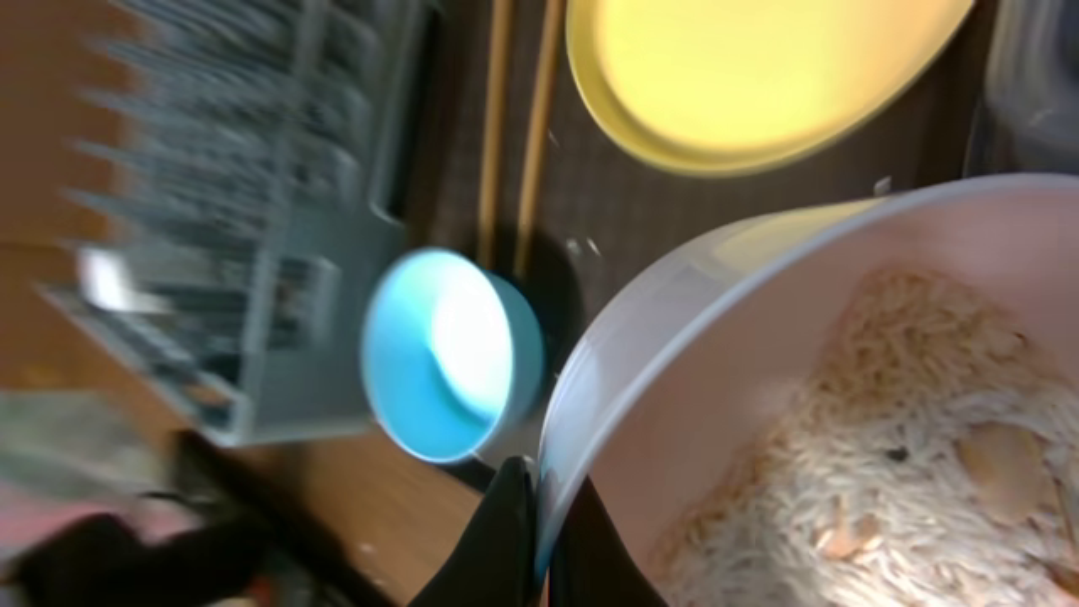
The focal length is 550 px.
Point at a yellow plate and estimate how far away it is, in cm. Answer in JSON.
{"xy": [725, 83], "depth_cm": 26.4}
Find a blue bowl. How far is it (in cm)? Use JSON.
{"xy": [450, 344], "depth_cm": 36.2}
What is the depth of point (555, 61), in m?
0.326
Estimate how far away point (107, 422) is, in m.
0.873
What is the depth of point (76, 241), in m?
0.769
